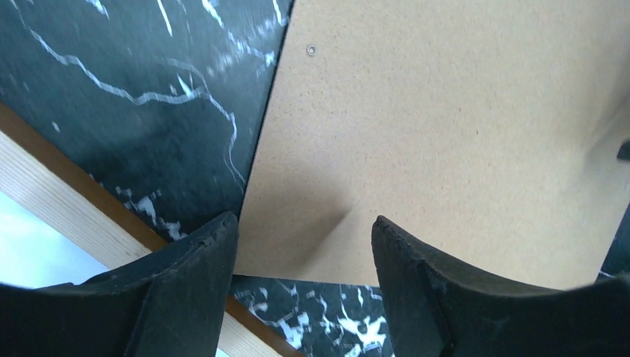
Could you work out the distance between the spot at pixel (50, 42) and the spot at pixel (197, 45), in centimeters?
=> I get 4.9 cm.
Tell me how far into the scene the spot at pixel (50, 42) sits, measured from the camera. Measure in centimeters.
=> Depth: 11.2 cm.
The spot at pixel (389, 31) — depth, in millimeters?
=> Approximately 156 mm.
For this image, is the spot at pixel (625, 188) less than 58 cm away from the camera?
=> yep
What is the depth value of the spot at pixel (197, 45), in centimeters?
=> Around 12.9 cm.
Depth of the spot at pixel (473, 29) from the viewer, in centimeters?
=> That's 17.2 cm.
